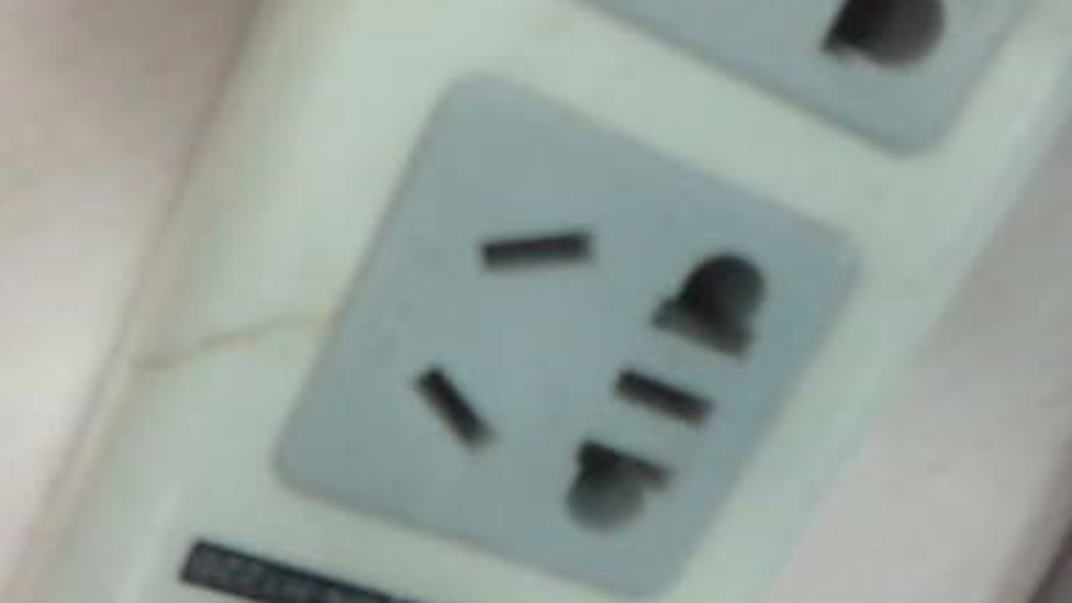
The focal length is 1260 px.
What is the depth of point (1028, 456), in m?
0.148
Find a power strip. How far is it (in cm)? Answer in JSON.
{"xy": [665, 57], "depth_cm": 8.6}
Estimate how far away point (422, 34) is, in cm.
8.2
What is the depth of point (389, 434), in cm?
9.3
